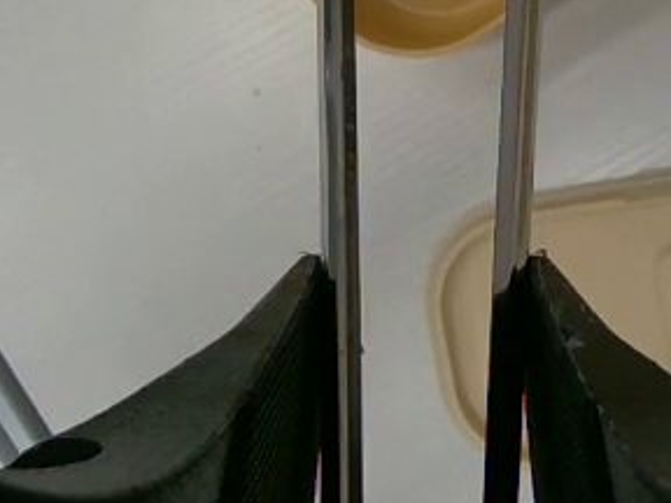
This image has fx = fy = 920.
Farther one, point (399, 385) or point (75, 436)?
point (399, 385)
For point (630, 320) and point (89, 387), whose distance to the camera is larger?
point (89, 387)
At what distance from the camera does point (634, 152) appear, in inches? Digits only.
12.2
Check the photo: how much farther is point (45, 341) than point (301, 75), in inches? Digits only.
2.5
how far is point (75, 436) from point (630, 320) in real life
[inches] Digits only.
10.6
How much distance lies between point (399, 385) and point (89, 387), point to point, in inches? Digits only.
5.1
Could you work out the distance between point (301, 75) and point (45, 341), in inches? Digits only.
6.3
